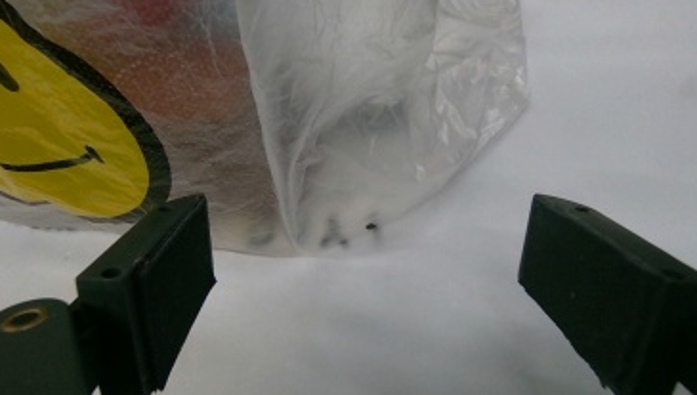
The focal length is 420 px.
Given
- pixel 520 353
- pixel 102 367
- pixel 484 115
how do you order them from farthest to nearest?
pixel 484 115
pixel 520 353
pixel 102 367

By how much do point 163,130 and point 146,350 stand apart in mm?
57

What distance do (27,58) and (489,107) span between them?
0.483 feet

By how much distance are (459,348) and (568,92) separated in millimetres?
111

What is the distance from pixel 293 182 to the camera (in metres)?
0.117

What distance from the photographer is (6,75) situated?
0.339 ft

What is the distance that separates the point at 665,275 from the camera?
0.222 ft

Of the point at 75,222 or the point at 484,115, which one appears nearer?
the point at 484,115

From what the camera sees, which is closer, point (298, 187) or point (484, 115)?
point (298, 187)

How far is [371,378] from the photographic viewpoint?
0.383ft

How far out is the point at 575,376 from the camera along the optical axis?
4.12 inches

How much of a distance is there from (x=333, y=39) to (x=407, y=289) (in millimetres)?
81

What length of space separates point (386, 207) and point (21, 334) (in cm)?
10.6

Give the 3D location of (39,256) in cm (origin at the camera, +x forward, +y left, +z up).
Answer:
(19.0, 14.7, -2.8)

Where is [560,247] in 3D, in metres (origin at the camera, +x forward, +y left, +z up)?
(0.090, -0.045, -0.011)

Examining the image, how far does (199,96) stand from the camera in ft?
0.309

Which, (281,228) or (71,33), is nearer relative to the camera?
(71,33)

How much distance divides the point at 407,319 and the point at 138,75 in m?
0.097

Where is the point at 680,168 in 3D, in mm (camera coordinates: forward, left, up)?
(133, -103, 9)

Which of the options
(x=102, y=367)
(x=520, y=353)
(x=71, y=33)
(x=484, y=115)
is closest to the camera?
(x=102, y=367)

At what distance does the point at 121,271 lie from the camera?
62 millimetres

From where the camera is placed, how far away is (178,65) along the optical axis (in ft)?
0.288

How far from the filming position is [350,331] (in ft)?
0.418
